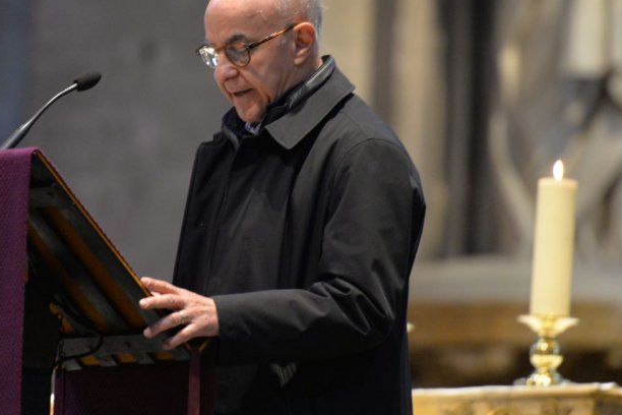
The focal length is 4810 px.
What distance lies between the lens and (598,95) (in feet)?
59.4

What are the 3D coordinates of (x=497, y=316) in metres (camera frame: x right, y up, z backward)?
(0.69, -0.40, -17.81)

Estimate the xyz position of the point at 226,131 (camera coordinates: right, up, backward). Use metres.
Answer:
(-0.14, 0.12, -7.94)

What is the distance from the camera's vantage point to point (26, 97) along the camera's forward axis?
2015cm

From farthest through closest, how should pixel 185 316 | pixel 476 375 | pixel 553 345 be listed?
pixel 476 375, pixel 553 345, pixel 185 316

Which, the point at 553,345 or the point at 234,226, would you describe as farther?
the point at 553,345

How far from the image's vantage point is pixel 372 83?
18582 millimetres

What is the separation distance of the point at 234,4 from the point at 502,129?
10977 mm

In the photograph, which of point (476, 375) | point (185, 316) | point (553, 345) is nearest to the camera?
point (185, 316)

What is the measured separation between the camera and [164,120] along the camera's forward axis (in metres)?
19.0

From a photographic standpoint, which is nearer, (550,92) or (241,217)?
(241,217)

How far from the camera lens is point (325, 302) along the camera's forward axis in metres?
7.19

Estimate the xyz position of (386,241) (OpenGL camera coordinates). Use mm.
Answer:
(116, -52, -7396)

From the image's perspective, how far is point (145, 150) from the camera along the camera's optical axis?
62.6 ft

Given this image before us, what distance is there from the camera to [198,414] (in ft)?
24.0

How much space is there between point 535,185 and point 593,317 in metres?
0.95

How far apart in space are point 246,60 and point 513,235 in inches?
424

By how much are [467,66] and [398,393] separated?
38.3 ft

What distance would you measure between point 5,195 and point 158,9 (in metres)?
12.0

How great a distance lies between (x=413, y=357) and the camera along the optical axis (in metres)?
18.1

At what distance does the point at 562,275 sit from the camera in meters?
10.2

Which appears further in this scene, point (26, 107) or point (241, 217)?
point (26, 107)

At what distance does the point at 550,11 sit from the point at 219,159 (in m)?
10.3
